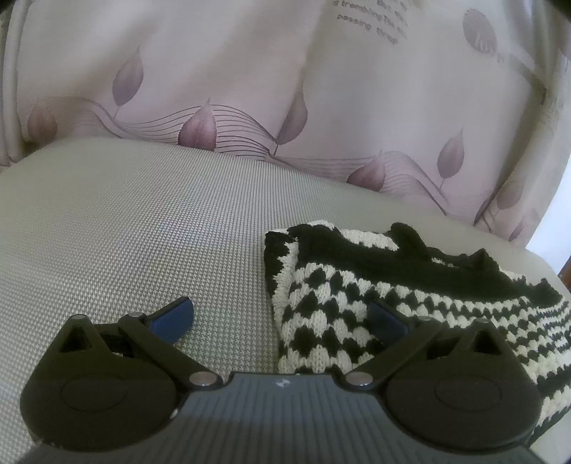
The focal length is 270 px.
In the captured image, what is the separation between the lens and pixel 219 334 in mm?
139

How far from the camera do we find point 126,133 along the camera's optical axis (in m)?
0.334

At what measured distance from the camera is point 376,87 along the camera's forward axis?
282mm

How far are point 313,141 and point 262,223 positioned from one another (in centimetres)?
15.8

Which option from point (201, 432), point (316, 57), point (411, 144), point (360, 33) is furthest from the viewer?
point (411, 144)

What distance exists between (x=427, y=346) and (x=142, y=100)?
0.417m

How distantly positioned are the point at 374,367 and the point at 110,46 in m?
0.444

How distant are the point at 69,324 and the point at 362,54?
1.136 ft

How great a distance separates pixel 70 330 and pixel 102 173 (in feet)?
0.782

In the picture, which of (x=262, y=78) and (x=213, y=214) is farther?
(x=262, y=78)

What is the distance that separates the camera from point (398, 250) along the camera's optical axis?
0.243m

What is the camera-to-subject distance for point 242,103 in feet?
1.050

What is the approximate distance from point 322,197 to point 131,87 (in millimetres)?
318

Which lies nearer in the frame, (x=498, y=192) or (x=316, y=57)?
(x=316, y=57)

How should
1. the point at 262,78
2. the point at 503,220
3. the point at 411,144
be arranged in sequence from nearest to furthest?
the point at 262,78
the point at 411,144
the point at 503,220

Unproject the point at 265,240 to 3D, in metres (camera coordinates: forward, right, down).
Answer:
(0.199, -0.011, 0.003)

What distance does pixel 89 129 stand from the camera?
320 mm

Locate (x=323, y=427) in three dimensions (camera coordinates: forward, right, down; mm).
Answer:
(44, 9, 40)

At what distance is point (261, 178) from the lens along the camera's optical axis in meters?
0.315

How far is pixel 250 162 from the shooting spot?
1.109 feet

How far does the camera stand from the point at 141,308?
13.7cm

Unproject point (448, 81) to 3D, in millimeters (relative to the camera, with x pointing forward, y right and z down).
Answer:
(280, 244, -225)
